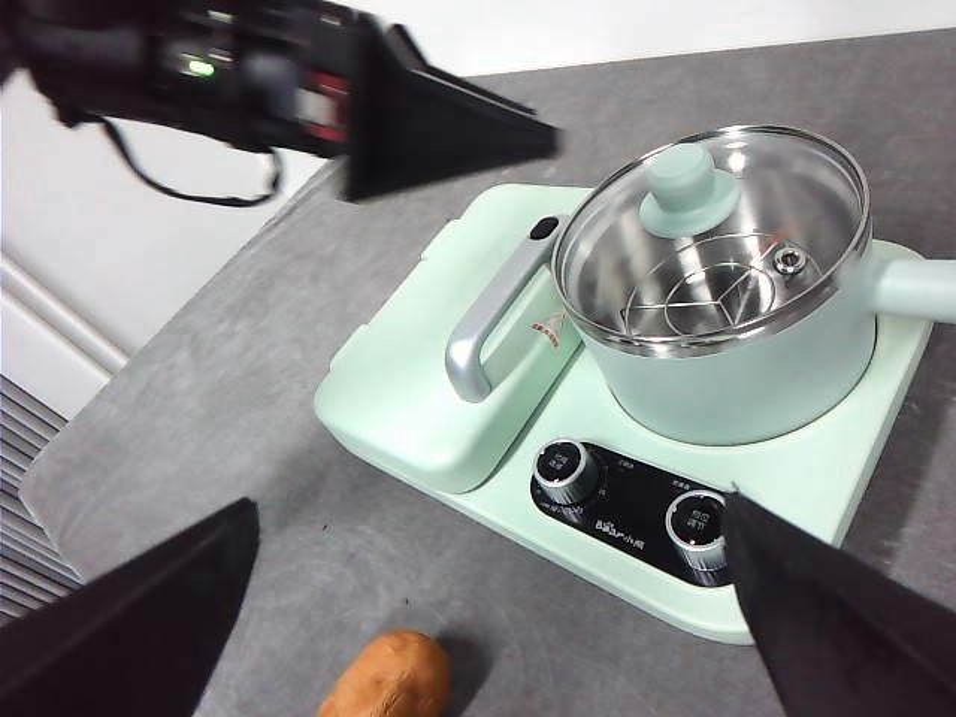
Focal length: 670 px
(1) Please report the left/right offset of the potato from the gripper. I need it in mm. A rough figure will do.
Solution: Left: 50mm
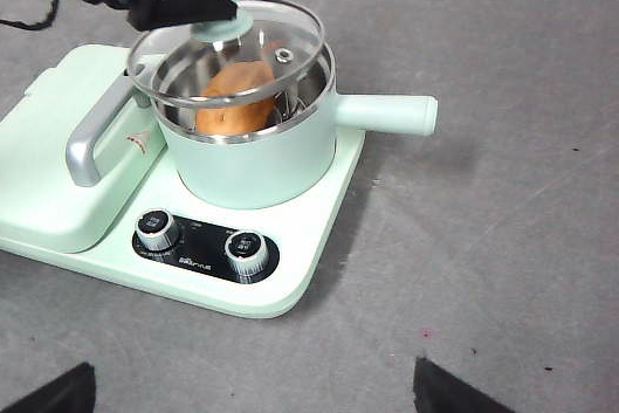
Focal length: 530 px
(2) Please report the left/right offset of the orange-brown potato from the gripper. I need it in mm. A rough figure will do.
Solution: Left: 7mm
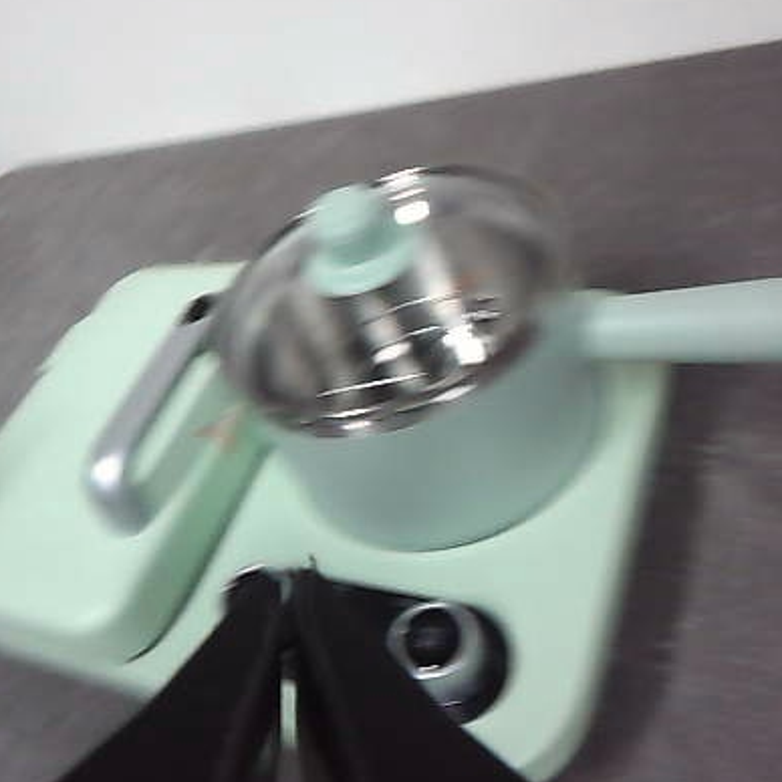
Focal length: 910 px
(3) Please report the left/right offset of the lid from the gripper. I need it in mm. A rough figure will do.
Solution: Right: 46mm
